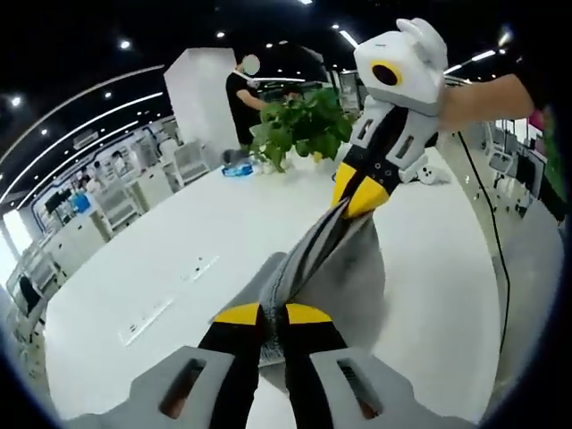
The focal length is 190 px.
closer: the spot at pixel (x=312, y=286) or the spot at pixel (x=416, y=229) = spot at pixel (x=312, y=286)
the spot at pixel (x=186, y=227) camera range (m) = 0.530
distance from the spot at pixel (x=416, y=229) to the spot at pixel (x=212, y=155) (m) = 2.896
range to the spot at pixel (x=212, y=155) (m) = 2.701
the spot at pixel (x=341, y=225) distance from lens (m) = 0.167
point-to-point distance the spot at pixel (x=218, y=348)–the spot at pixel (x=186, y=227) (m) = 0.536
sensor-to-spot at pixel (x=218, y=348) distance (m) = 0.061
